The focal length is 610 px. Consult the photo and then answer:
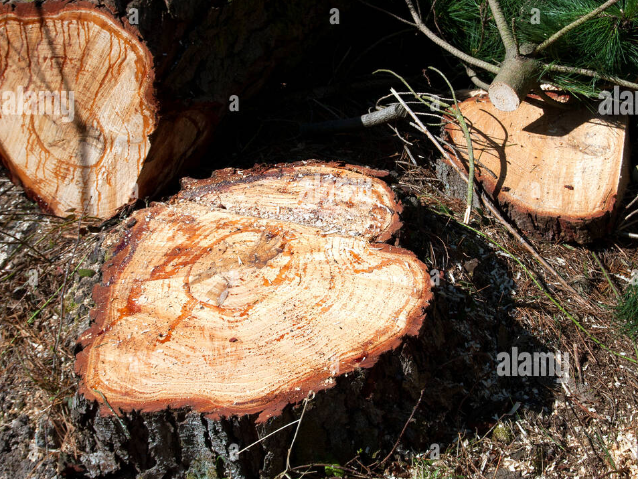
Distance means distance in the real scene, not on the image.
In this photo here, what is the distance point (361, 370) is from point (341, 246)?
0.42 meters

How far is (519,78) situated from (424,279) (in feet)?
3.53

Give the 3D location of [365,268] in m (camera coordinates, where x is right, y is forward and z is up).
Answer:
(0.13, 1.77, -0.08)

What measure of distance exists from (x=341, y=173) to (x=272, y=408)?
2.96ft

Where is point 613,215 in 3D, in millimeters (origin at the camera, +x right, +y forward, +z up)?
(1124, 2297, 92)

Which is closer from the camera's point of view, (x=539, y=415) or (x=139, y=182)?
(x=539, y=415)

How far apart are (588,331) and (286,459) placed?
117 cm

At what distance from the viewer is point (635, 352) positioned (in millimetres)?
2086

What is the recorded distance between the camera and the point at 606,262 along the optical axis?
236 cm

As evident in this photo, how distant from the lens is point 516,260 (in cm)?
228

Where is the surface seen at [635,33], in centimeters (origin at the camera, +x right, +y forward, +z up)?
(125, 236, 81)

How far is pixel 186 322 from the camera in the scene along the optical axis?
1.68m

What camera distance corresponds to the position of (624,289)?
90.5 inches

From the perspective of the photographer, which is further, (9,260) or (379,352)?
(9,260)

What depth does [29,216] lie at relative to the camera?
252cm

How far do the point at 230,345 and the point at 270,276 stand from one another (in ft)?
0.81

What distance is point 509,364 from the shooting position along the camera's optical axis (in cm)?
200

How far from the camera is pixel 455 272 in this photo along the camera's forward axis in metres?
2.15

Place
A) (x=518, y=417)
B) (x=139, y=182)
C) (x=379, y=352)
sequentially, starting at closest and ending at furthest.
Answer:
(x=379, y=352)
(x=518, y=417)
(x=139, y=182)

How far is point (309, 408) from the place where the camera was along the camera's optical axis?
1554mm

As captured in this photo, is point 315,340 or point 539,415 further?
point 539,415

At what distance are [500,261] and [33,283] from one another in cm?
173

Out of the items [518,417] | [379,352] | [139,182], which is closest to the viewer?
[379,352]
